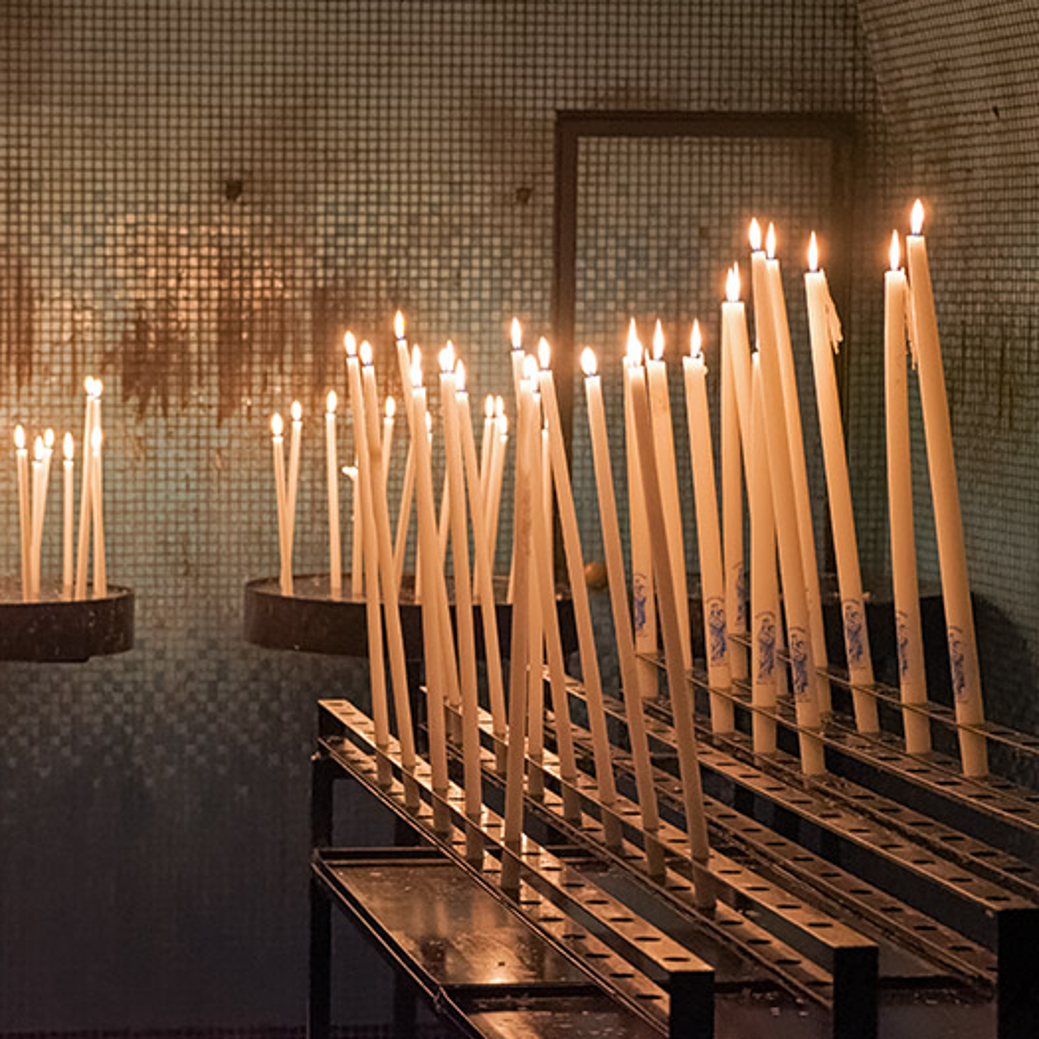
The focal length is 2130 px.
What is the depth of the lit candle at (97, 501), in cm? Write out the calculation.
Endpoints: (97, 425), (99, 597)
Physical size ~ 28.5 cm
Size in pixels = sqrt((99 - 97)**2 + (597 - 425)**2) = 172 px
Distance from the camera = focal length * physical size / size in pixels = 2130 * 28.5 / 172 = 352.9 cm
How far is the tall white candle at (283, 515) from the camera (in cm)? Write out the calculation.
Endpoints: (282, 416), (291, 595)
Physical size ~ 29.4 cm
Size in pixels = sqrt((291 - 282)**2 + (595 - 416)**2) = 179 px
Distance from the camera = focal length * physical size / size in pixels = 2130 * 29.4 / 179 = 349.8 cm
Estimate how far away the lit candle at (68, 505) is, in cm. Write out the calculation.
Endpoints: (67, 431), (67, 598)
Physical size ~ 29.0 cm
Size in pixels = 598 - 431 = 167 px
Distance from the camera = focal length * physical size / size in pixels = 2130 * 29.0 / 167 = 369.9 cm
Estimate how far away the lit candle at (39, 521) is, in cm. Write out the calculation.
Endpoints: (46, 430), (33, 596)
Physical size ~ 27.6 cm
Size in pixels = sqrt((46 - 33)**2 + (596 - 430)**2) = 167 px
Distance from the camera = focal length * physical size / size in pixels = 2130 * 27.6 / 167 = 352.0 cm
